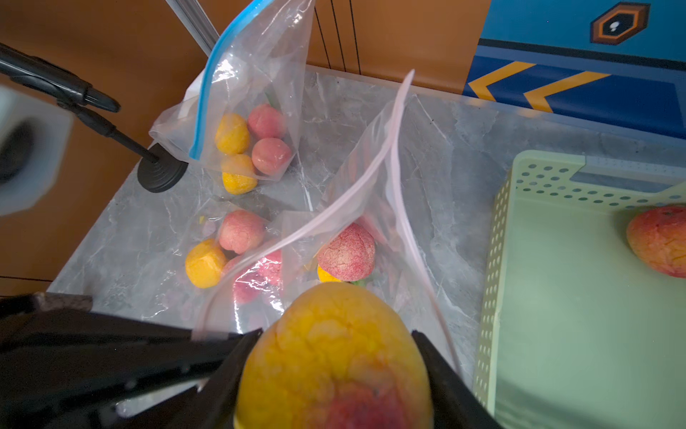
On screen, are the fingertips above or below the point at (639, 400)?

above

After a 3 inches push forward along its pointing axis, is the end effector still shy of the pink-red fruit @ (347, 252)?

yes

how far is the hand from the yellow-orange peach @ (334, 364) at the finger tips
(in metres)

0.03 metres

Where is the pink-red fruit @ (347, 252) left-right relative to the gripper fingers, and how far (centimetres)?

right: 1 centimetre

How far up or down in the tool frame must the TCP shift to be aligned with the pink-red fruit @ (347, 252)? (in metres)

down: 0.06 metres

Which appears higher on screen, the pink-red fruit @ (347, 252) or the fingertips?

the pink-red fruit @ (347, 252)

